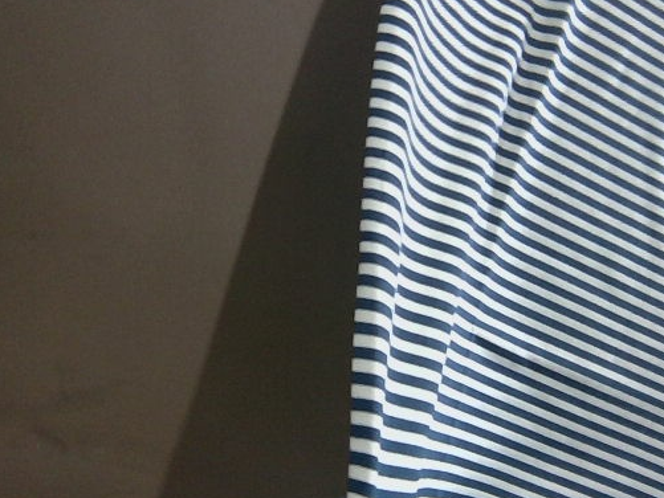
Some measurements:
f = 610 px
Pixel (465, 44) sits 10.0 inches from the camera.
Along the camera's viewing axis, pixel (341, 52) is 9.5 inches out.
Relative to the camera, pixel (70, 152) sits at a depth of 8.6 inches.
